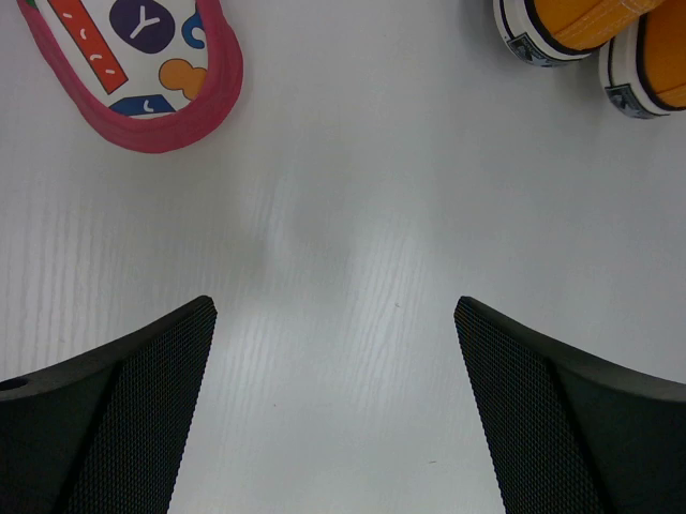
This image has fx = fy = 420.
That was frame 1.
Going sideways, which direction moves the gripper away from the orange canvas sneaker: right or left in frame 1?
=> left
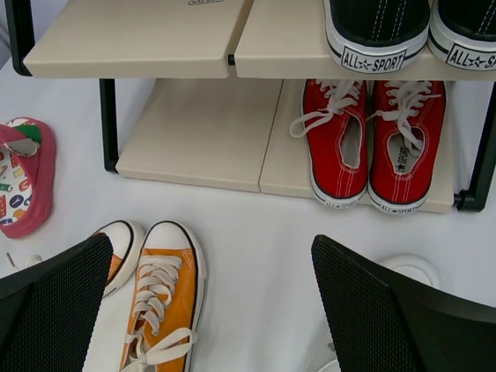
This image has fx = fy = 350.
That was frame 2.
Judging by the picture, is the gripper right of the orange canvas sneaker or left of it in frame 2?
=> right
